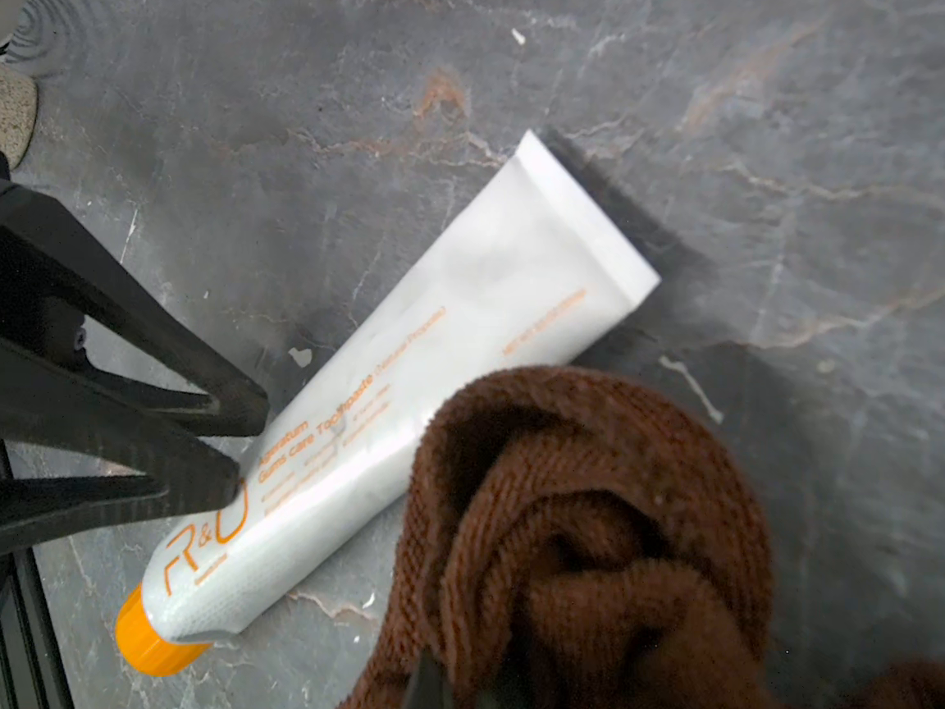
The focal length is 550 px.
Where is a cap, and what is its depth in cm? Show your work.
Pixel: (149, 633)
Endpoints: (120, 611), (185, 667)
Size in pixels = sqrt((185 - 120)^2 + (667 - 611)^2) = 86 px
Real size ≈ 2.4 cm
Depth = focal length * real size / size in pixels = 550 * 2.4 / 86 = 15.3 cm
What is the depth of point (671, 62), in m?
0.114
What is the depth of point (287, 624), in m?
0.162
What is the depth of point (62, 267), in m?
0.136
